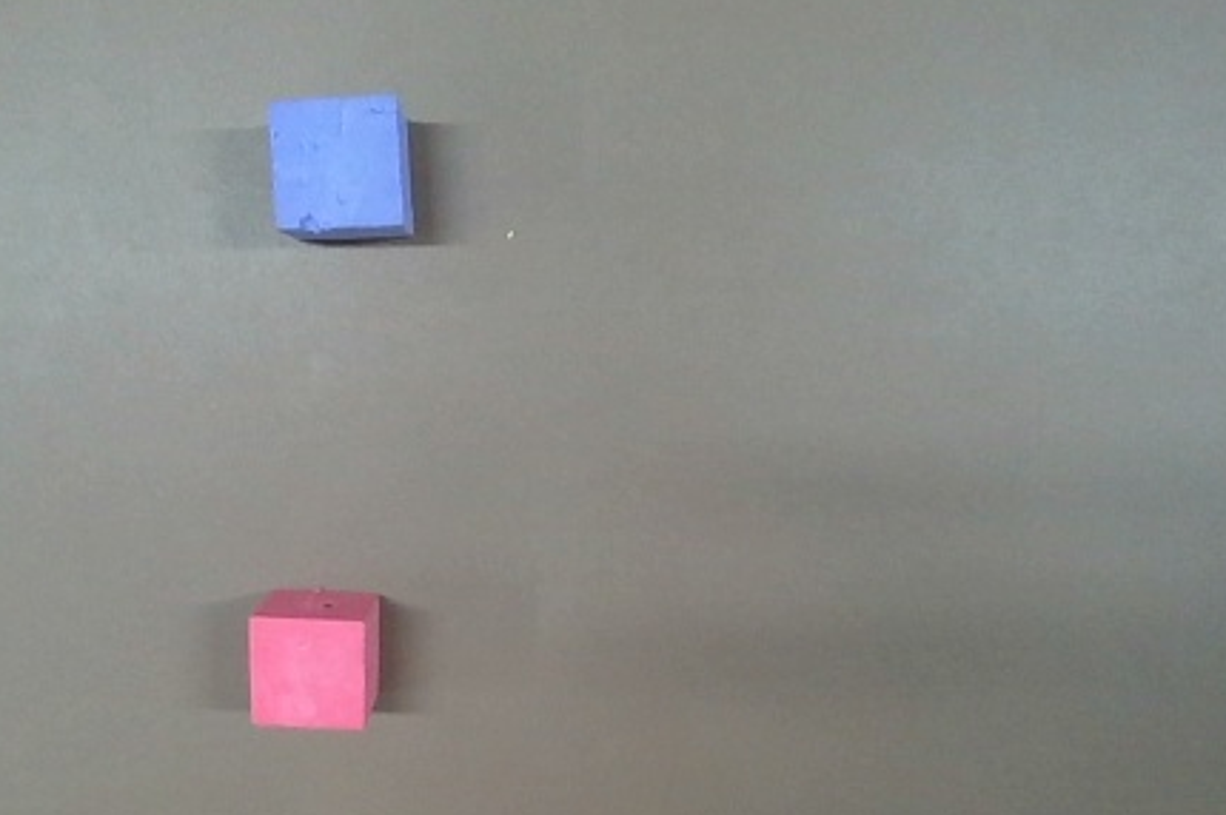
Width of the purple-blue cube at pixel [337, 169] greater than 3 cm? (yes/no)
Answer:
yes
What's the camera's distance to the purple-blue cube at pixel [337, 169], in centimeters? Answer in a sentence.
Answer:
The purple-blue cube at pixel [337, 169] lies at roughly 51.6 cm from the camera.
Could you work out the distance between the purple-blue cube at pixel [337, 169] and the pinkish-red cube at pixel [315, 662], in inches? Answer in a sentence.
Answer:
The actual distance between the purple-blue cube at pixel [337, 169] and the pinkish-red cube at pixel [315, 662] is close to 9.5 in.
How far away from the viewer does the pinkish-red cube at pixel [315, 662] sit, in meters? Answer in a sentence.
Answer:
Relative to the camera, the pinkish-red cube at pixel [315, 662] sits at a depth of 0.567 m.
